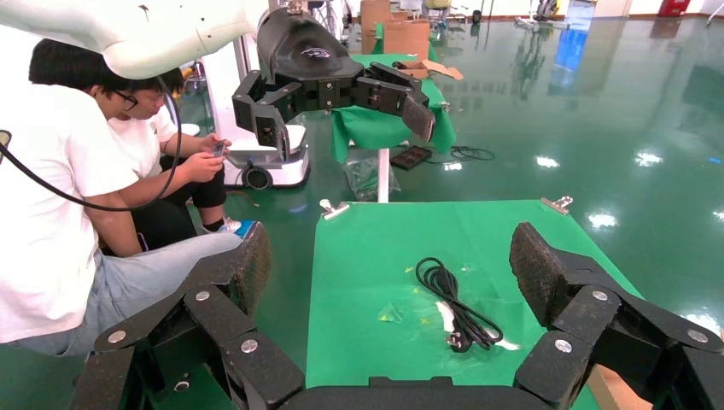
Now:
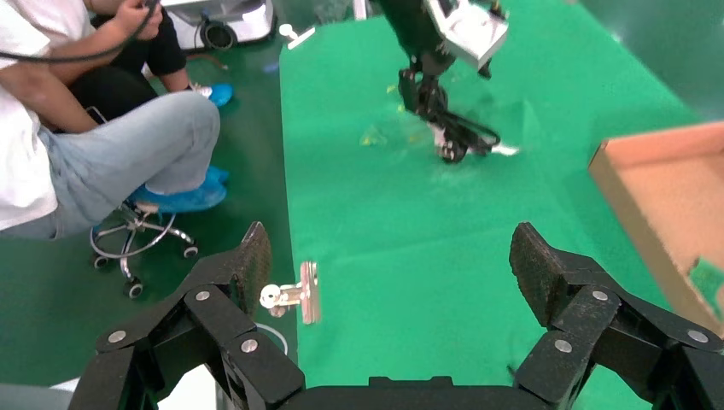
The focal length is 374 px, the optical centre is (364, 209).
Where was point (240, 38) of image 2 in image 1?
[275, 182]
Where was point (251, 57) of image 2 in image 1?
[281, 199]
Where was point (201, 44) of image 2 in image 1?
[241, 183]
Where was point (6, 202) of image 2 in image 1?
[41, 312]
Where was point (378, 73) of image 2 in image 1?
[399, 252]
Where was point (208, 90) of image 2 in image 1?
[237, 224]
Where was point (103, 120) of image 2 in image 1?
[146, 247]
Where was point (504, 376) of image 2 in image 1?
out of view
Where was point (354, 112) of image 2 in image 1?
[375, 286]
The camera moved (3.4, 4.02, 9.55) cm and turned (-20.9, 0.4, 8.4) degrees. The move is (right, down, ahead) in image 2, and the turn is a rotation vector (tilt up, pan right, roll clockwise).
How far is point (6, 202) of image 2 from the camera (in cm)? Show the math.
Match in image 1: (41, 312)
Lens distortion: small
With the camera's turn undone = (41, 312) rotated by (20.9, -0.4, -8.4) degrees = (62, 218)
Parallax in x = 62 - 6 = 56 px
Pixels from centre = 62 - 364 = -302 px
Depth = (focal length * move right - pixels from centre * move ahead) / parallax = (374 * 3.4 - (-302) * 9.55) / 56 = (1271.6 - (-2884.1)) / 56 = 4155.7 / 56 = 74.2 cm
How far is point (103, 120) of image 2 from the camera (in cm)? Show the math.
Match in image 1: (146, 247)
Lens distortion: small
With the camera's turn undone = (146, 247) rotated by (20.9, -0.4, -8.4) degrees = (137, 142)
Parallax in x = 137 - 103 = 34 px
Pixels from centre = 137 - 364 = -227 px
Depth = (focal length * move right - pixels from centre * move ahead) / parallax = (374 * 3.4 - (-227) * 9.55) / 34 = (1271.6 - (-2167.85)) / 34 = 3439.45 / 34 = 101.2 cm
